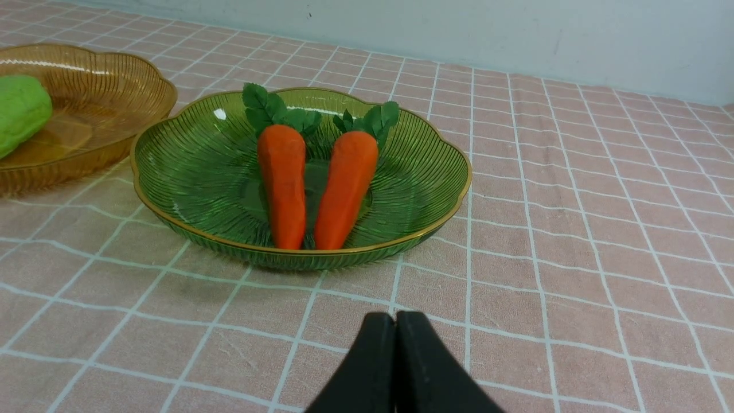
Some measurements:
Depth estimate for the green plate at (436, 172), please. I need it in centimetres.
44.3

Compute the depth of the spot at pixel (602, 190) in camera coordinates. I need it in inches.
19.4

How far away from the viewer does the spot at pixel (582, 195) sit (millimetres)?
481

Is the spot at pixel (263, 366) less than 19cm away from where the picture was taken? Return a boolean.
False

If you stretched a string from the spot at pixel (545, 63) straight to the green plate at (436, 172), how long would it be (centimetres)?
38.8

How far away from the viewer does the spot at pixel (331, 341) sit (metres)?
0.300

